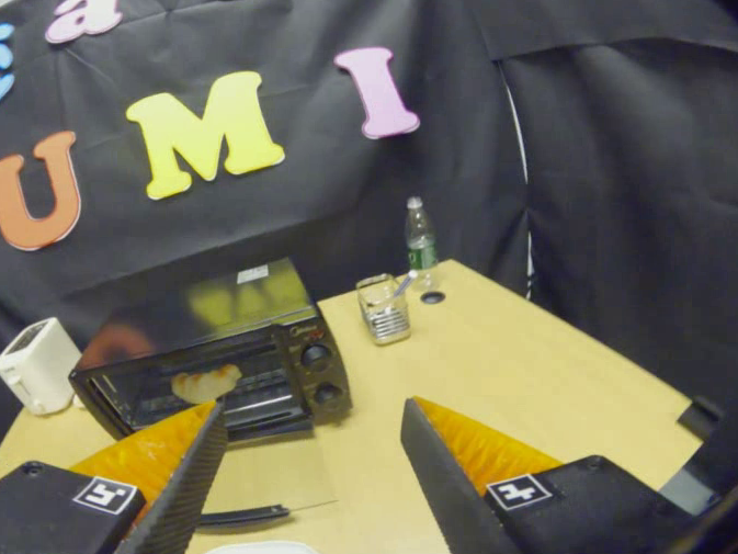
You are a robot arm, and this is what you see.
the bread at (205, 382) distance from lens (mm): 448
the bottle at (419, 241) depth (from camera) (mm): 789
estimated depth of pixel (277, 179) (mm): 834
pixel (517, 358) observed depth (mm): 526
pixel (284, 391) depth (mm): 458
